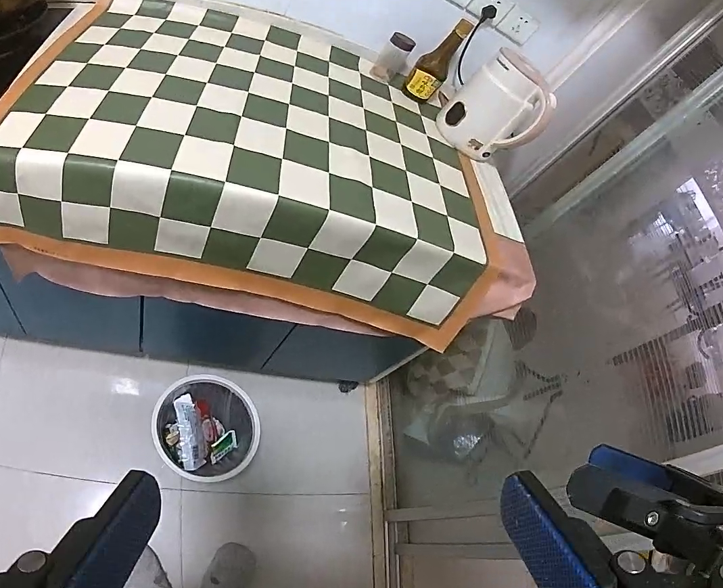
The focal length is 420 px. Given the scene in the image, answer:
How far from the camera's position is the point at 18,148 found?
373 millimetres

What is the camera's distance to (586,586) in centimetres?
6.5

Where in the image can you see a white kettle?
(494,103)

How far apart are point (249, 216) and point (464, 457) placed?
32.43 inches

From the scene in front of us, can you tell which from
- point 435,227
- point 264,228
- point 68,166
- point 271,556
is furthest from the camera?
point 271,556

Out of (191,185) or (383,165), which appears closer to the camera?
(191,185)

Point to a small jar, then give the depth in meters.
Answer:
(393, 55), 0.777 meters

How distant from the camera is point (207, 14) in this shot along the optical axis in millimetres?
687

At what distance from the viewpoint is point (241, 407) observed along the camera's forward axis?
0.893 m

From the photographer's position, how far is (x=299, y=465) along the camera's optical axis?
44.36 inches

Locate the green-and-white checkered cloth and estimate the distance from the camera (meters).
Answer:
(229, 143), 0.526 meters

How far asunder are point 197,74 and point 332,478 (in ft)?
3.614

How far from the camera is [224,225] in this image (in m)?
0.535

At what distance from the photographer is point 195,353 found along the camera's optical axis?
994 millimetres

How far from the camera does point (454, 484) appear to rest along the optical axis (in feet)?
3.315

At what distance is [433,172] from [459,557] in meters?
0.875

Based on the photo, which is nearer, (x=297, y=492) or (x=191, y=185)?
(x=191, y=185)

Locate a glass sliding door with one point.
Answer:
[696,300]

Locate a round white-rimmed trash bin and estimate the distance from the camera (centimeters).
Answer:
(161, 438), 77.6 centimeters

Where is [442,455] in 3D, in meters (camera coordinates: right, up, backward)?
(0.235, -0.445, -1.090)

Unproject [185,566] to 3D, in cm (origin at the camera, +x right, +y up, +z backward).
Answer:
(-45.5, -69.9, -83.8)

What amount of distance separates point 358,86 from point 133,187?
0.497 meters

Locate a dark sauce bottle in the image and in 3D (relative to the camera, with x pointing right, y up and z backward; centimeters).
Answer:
(432, 61), at (15.6, 49.5, -77.2)
